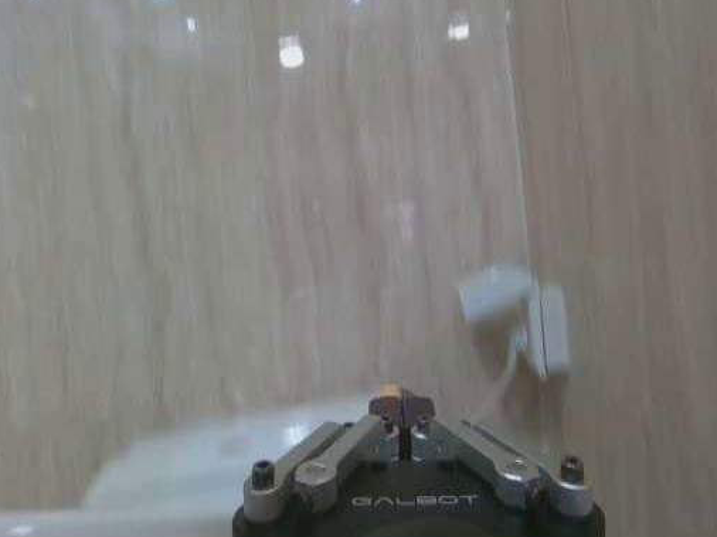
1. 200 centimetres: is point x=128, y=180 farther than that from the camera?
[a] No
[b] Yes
a
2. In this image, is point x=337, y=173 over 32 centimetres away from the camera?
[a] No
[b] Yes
b
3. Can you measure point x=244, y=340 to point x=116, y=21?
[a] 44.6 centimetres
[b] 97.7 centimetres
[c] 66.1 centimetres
a
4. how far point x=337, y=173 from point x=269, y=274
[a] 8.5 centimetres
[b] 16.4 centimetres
b
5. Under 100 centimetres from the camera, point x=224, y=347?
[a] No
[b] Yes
b
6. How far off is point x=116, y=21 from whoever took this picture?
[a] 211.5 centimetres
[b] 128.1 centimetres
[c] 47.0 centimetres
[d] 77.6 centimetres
d
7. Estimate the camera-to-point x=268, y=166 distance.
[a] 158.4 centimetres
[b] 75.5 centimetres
b
